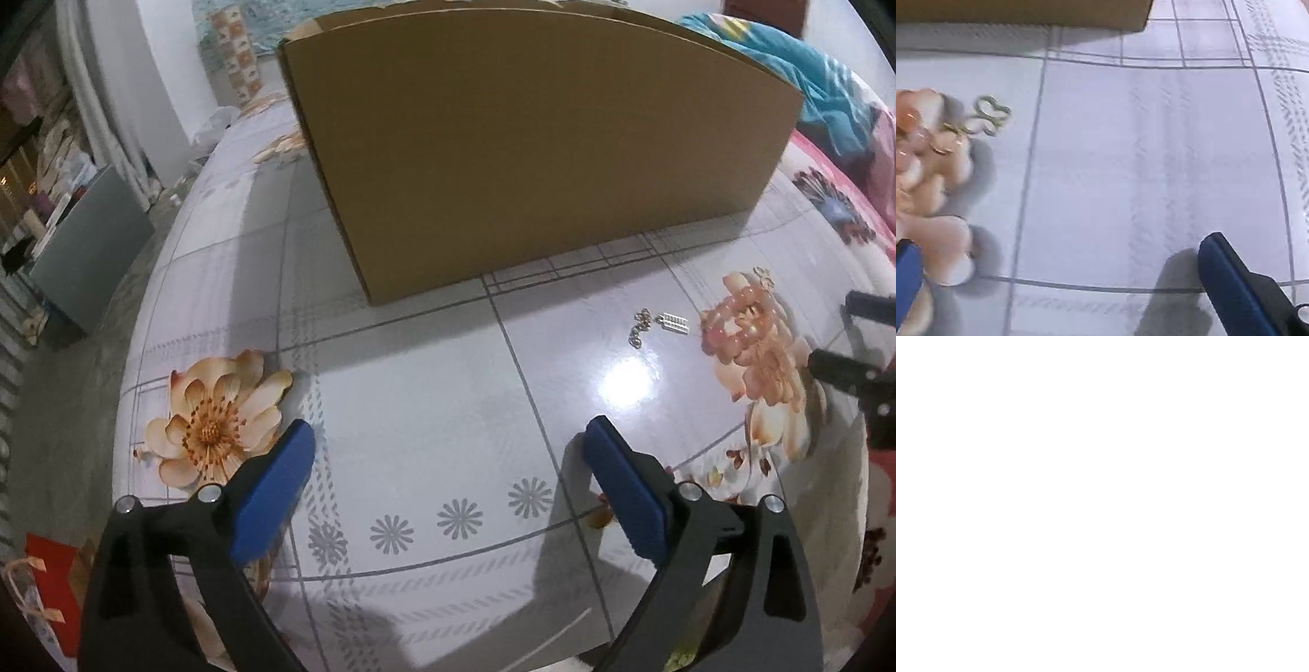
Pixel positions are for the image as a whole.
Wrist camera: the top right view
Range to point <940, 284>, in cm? 11.1 centimetres
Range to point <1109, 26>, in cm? 16.8 centimetres
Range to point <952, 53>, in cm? 15.3 centimetres
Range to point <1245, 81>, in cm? 15.6 centimetres
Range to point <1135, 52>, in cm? 16.6 centimetres
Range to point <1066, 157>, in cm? 13.9 centimetres
